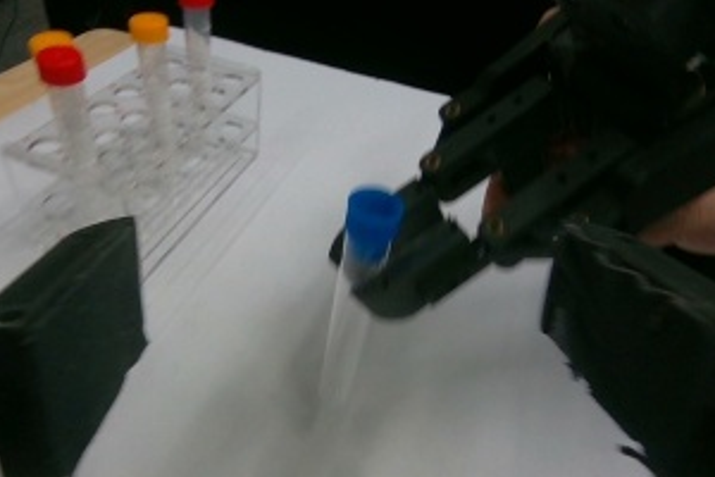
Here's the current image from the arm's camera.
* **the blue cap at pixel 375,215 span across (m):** 0.015
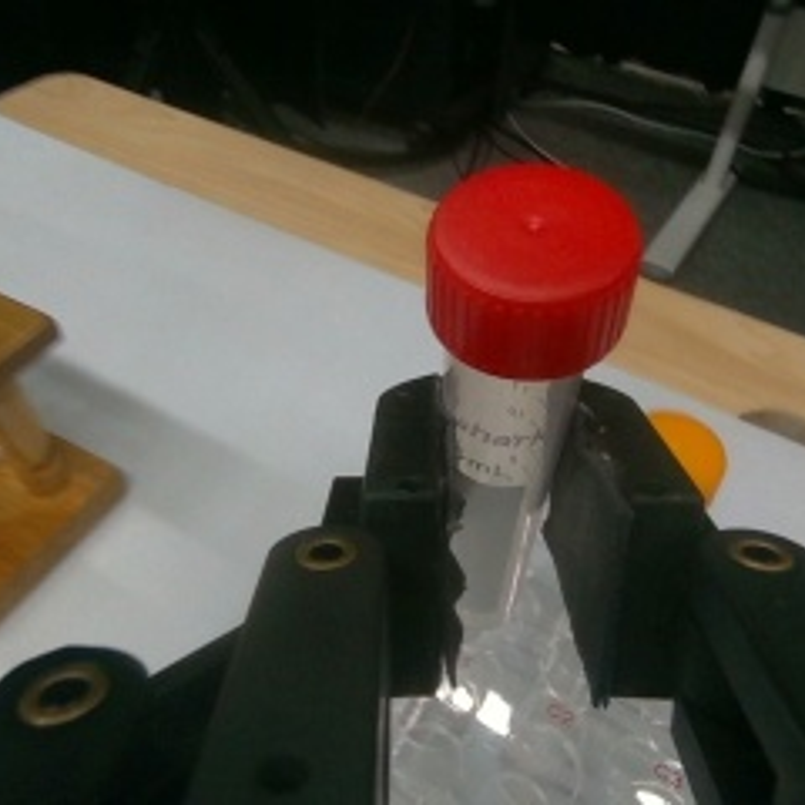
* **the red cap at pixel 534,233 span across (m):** 0.019
